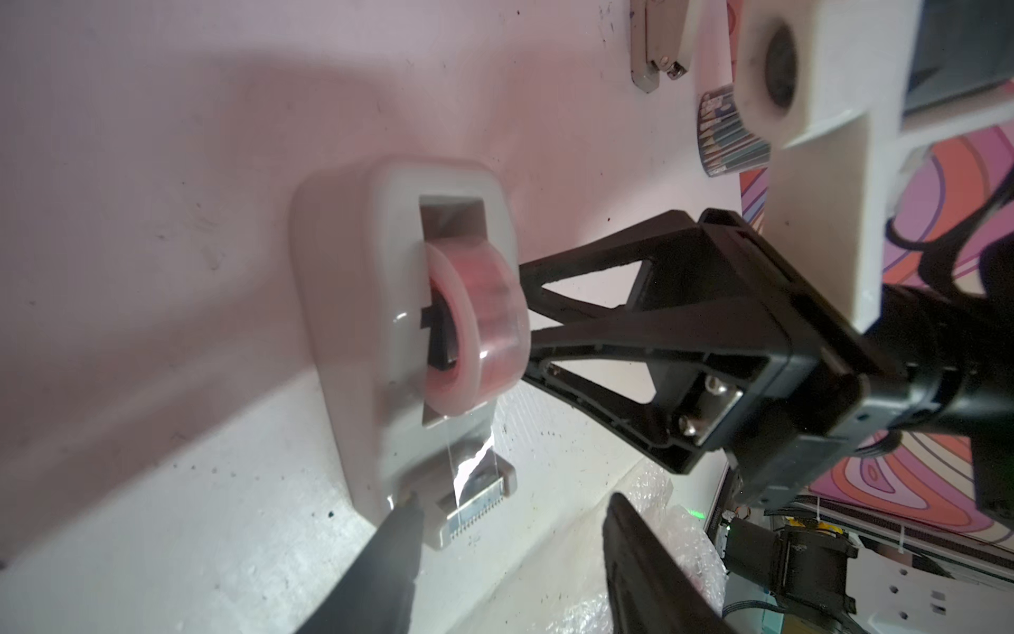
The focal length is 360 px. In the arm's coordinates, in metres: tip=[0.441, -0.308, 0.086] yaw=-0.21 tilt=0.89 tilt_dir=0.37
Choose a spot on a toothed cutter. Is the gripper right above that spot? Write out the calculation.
Toothed cutter: pixel (473, 512)
Spot straight below the gripper: (433, 469)
Error right in the image ≈ 0.010 m
Error up in the image ≈ -0.014 m
Image right, in the arm's axes = (cos(yaw), sin(yaw)) = (cos(-0.21), sin(-0.21)) = (0.978, -0.208)
Image up, in the arm's axes = (-sin(yaw), cos(yaw)) = (0.208, 0.978)
Move = error right × image right + error up × image up = 0.010 × (0.978, -0.208) + (-0.014) × (0.208, 0.978) = (0.007, -0.016) m
New position = tip + move = (0.441, -0.308) + (0.007, -0.016) = (0.448, -0.324) m
Length of the move = √(0.007² + (-0.016)²) = 0.017 m
Lined up (within 0.02 m)? 0.017 < 0.02, so yes
